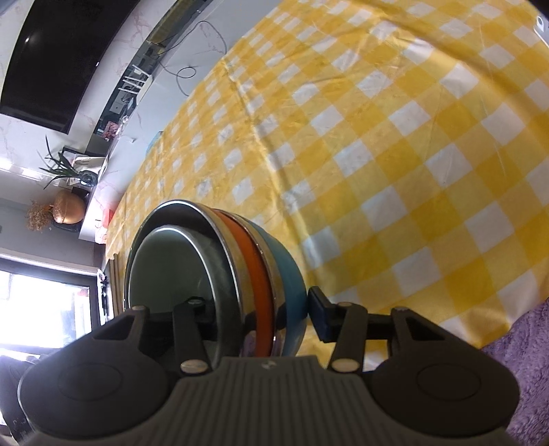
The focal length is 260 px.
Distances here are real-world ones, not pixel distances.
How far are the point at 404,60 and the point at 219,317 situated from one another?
270 mm

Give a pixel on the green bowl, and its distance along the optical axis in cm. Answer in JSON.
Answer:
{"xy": [165, 268], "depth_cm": 15.5}

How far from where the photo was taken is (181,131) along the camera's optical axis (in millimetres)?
466

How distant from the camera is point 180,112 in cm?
50.0

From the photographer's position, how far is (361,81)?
21.8 centimetres

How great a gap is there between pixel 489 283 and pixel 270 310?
0.15 metres

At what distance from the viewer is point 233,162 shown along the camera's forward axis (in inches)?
12.75

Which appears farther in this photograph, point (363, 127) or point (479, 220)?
point (363, 127)

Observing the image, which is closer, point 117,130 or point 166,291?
point 166,291

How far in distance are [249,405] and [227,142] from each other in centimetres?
34.4

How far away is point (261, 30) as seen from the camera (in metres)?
0.37

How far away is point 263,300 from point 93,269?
9.261 feet

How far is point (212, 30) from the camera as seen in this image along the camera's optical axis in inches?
42.40

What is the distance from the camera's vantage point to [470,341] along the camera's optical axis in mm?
121

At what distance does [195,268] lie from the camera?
0.519 feet

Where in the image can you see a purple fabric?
[522, 371]

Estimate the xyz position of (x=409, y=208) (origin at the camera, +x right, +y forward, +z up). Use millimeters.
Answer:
(103, 172, 17)

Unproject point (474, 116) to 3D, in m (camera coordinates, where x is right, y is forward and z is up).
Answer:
(0.161, 0.141, 0.091)

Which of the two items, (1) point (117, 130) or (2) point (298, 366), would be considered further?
(1) point (117, 130)
